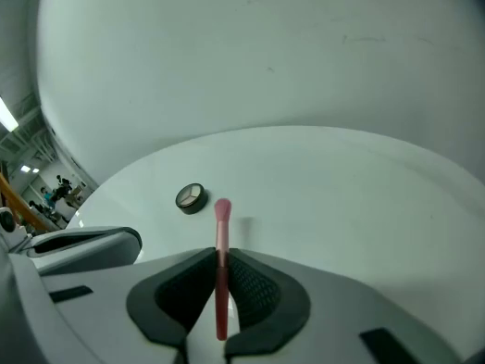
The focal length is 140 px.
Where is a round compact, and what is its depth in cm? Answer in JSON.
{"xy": [192, 197], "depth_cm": 19.8}
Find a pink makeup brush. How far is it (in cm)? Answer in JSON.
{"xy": [223, 206], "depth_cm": 13.5}
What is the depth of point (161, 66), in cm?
30.7
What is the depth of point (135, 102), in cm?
43.1
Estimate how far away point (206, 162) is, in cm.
29.3
